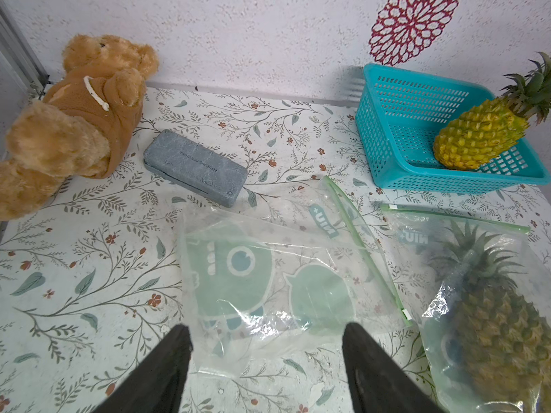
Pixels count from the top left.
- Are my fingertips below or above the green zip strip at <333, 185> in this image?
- below
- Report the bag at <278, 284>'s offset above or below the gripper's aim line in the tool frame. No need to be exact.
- down by 170 mm
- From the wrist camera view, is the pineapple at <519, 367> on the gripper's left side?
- no
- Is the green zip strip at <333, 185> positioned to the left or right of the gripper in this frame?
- right
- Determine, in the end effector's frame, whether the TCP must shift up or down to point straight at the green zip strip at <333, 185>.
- down
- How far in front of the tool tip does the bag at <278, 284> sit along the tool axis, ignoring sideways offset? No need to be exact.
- 198 mm
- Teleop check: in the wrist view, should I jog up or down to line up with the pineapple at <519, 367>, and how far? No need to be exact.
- down by 197 mm
